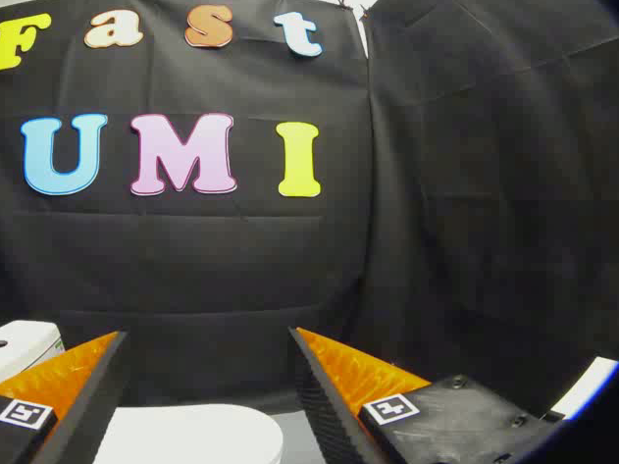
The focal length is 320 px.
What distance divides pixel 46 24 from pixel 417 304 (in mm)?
2044

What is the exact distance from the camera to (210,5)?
1086 mm

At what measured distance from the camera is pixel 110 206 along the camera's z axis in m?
0.86

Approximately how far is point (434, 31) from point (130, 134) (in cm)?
125.1

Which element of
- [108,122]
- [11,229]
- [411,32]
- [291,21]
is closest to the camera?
[11,229]

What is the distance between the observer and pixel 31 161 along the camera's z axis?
2.448 feet

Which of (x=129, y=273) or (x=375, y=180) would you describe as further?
(x=375, y=180)

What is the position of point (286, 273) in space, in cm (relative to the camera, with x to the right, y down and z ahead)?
(-7.4, 16.4, 111.2)

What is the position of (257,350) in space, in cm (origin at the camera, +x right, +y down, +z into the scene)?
(-15.9, 49.0, 107.9)

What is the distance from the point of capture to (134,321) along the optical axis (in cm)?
89.6

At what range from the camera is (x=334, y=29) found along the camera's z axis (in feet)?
4.31

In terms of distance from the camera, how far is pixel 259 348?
108.2 cm

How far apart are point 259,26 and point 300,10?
0.31 meters

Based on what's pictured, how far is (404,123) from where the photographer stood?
1.17 m

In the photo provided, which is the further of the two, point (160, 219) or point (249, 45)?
point (249, 45)

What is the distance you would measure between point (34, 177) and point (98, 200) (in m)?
0.26

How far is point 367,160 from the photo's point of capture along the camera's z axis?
50.12 inches

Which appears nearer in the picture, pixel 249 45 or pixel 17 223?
pixel 17 223

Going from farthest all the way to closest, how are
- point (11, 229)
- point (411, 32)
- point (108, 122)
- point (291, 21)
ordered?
point (291, 21) → point (411, 32) → point (108, 122) → point (11, 229)

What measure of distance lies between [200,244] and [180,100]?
1.974ft

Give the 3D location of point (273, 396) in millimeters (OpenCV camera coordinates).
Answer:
(-90, 758, 1138)

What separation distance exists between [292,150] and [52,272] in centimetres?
97.2

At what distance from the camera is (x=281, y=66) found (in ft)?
3.87
